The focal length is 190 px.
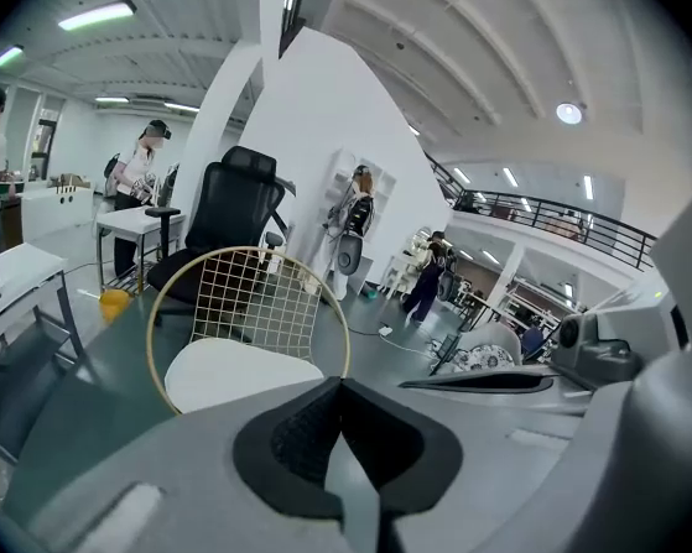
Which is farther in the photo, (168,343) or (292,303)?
(292,303)

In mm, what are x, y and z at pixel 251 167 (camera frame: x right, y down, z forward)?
(-556, -665, 979)

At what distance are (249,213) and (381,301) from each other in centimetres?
239.3

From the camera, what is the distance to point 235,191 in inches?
38.90

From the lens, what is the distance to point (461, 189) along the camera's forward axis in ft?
15.676

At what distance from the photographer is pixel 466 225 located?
4411mm

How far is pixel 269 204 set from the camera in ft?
3.574

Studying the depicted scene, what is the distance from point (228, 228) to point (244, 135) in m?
1.979

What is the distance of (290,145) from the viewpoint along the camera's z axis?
222.6 centimetres

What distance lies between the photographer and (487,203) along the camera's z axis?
4.185m

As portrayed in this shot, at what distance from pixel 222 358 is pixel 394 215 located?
122.59 inches

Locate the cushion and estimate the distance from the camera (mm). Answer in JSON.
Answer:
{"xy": [240, 371], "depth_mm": 416}

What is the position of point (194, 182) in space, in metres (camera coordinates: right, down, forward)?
(-1.389, -0.905, 1.368)

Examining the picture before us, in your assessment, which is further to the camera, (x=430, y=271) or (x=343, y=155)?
(x=430, y=271)

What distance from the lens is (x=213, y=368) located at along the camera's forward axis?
0.381m

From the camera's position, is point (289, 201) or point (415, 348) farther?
point (415, 348)

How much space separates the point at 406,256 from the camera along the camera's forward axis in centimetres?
326.8

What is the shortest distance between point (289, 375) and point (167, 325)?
1044 millimetres
